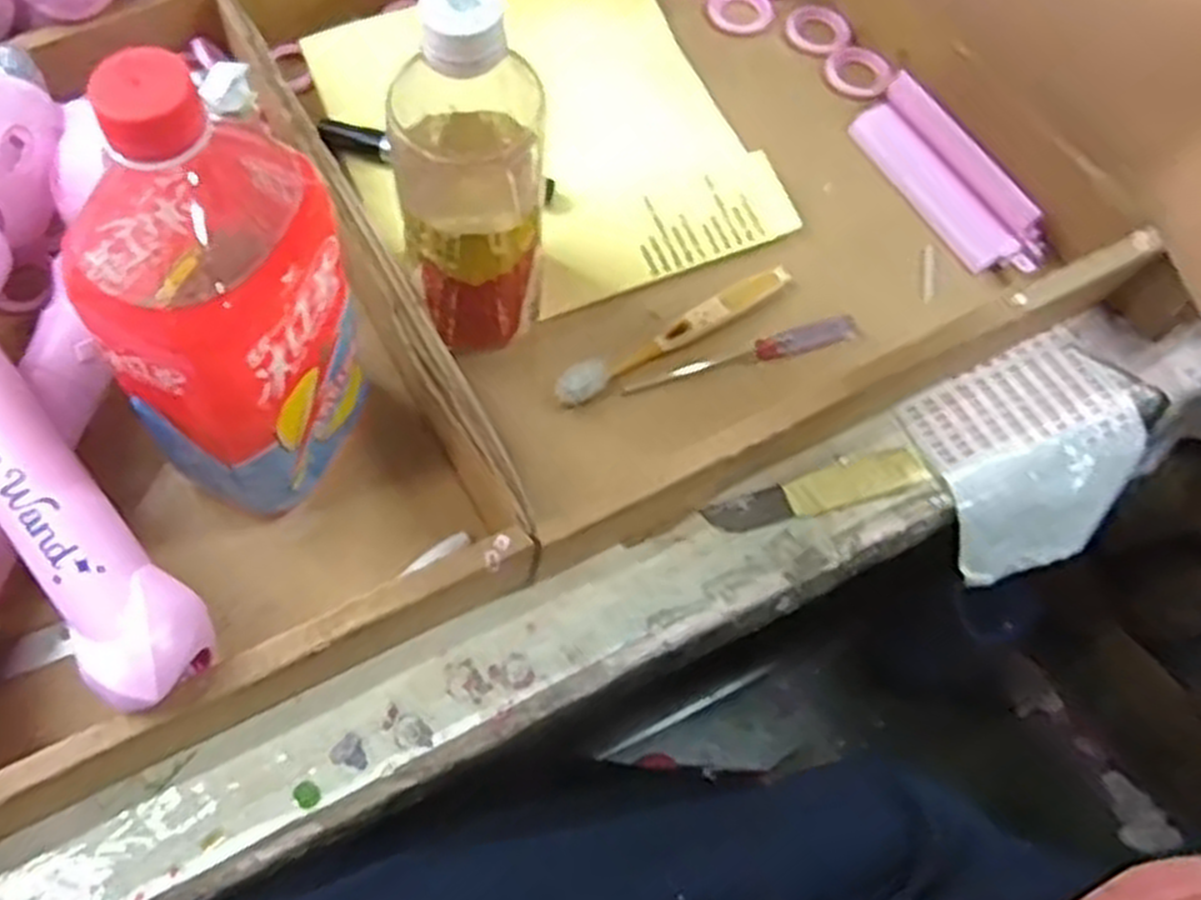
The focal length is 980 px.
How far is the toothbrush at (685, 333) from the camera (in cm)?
49.0
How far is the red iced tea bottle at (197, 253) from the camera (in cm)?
37.4
